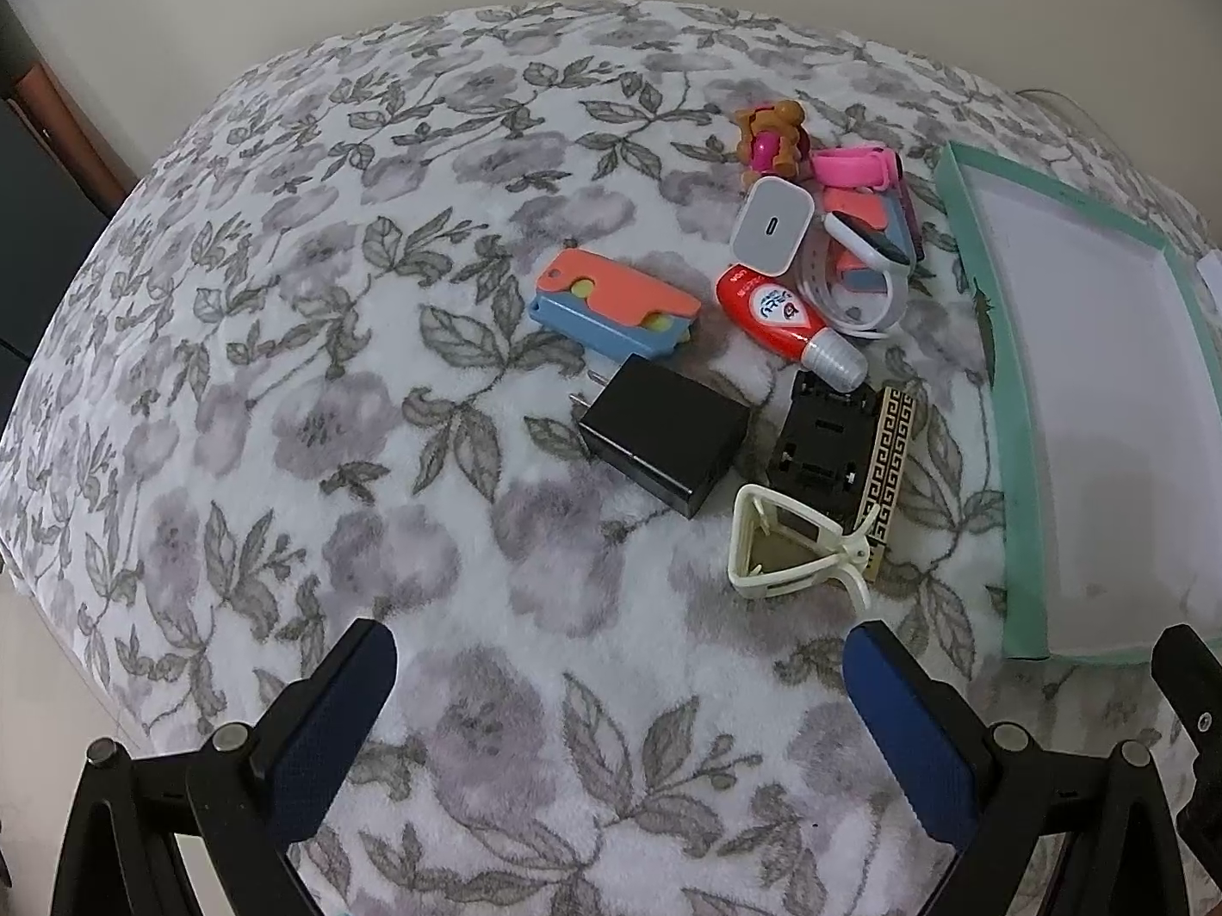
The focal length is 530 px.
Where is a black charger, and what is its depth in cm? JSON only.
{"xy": [668, 431], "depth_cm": 17.9}
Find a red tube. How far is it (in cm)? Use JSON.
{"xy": [769, 311], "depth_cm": 19.6}
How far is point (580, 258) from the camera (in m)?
0.21
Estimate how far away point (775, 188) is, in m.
0.18
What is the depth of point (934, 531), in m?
0.18
